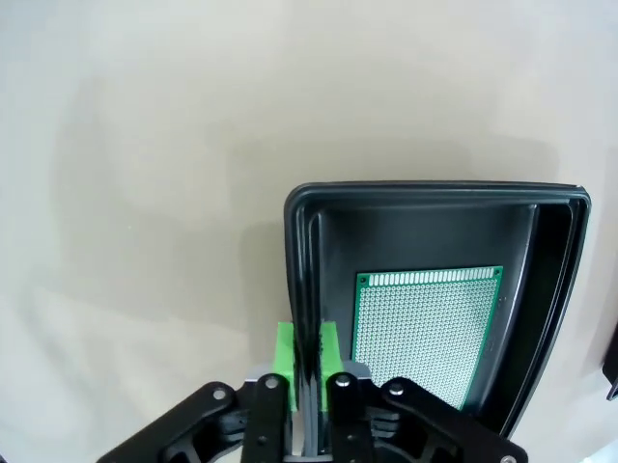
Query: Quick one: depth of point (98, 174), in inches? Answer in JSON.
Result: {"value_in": 4.9}
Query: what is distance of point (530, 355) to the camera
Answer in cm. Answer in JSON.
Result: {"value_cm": 15.5}
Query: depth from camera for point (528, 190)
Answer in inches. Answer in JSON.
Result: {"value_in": 4.7}
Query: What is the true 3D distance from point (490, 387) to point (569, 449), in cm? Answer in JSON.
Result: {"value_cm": 27.2}
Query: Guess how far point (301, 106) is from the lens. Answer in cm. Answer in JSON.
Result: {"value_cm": 12.7}
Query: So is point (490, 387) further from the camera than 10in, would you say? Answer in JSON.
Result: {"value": false}
